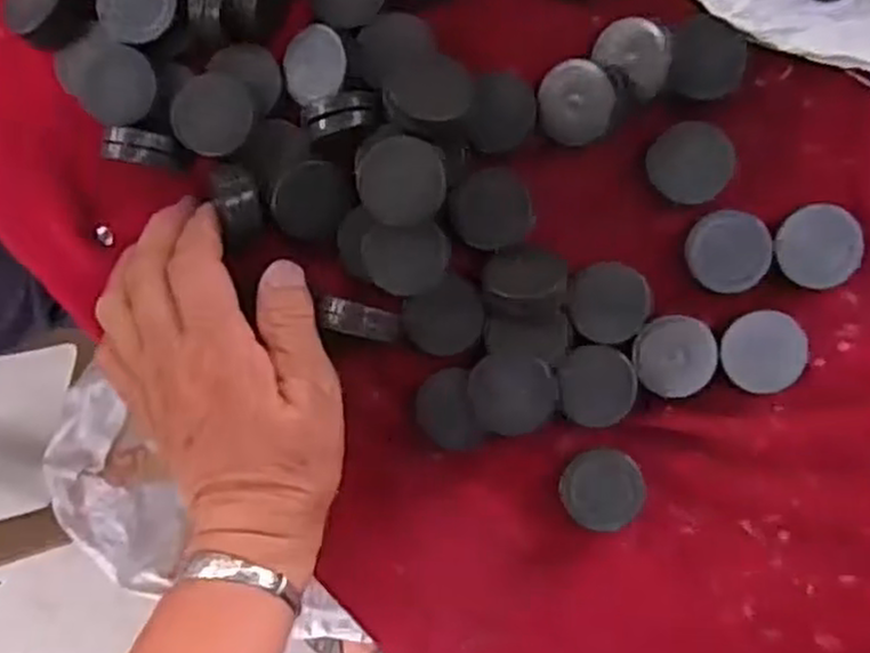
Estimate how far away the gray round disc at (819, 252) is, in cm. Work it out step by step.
Edges: (774, 247), (864, 247)
Real size ≈ 3.6 cm
Apparent size = 864 − 774 = 90 px
Focal length ≈ 820 px
Distance = focal length × real size ÷ apparent size = 820 × 3.6 ÷ 90 = 32.8 cm
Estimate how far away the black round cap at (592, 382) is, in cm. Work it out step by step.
Edges: (597, 345), (597, 429)
Real size ≈ 3.4 cm
Apparent size = 429 − 345 = 84 px
Distance = focal length × real size ÷ apparent size = 820 × 3.4 ÷ 84 = 33.2 cm
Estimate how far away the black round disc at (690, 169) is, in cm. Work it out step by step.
Edges: (644, 163), (736, 163)
Real size ≈ 3.6 cm
Apparent size = 736 − 644 = 92 px
Distance = focal length × real size ÷ apparent size = 820 × 3.6 ÷ 92 = 32.1 cm
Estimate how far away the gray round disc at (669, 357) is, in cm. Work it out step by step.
Edges: (631, 356), (718, 356)
Real size ≈ 3.5 cm
Apparent size = 718 − 631 = 87 px
Distance = focal length × real size ÷ apparent size = 820 × 3.5 ÷ 87 = 33.0 cm
